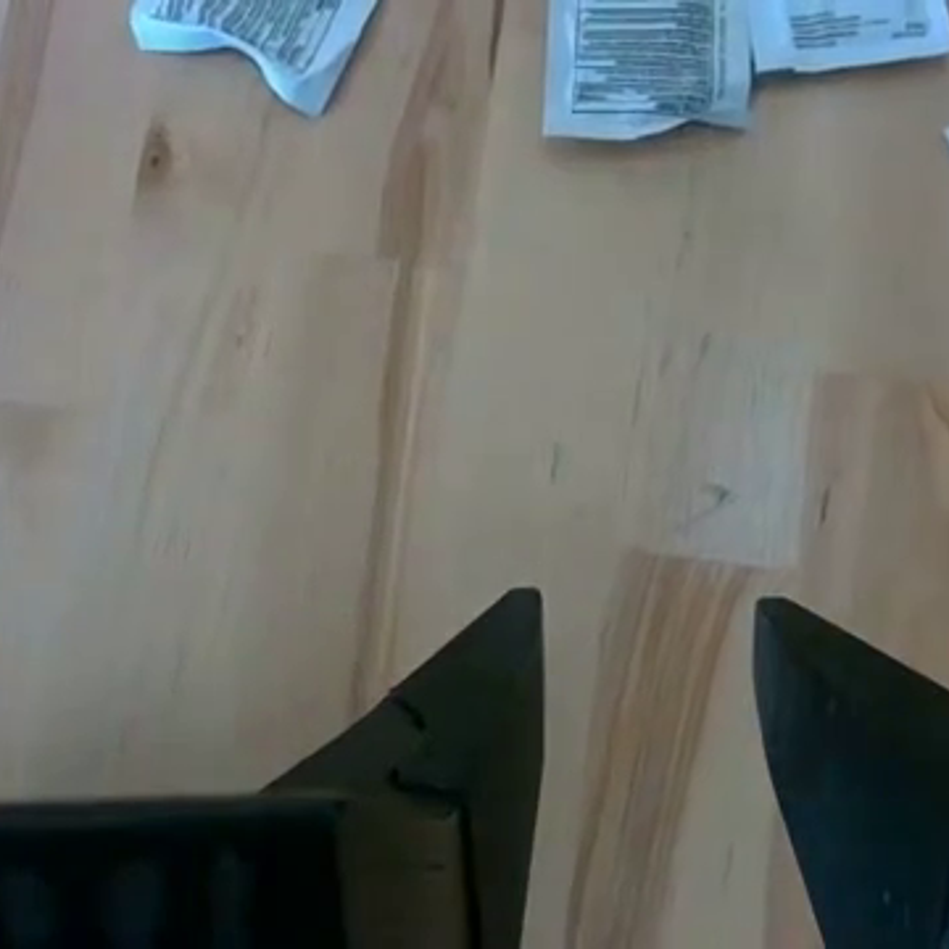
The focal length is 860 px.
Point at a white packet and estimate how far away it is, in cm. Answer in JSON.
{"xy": [652, 69], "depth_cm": 21.2}
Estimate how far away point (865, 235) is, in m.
0.207
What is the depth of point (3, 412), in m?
0.211
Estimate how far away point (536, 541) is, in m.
0.202
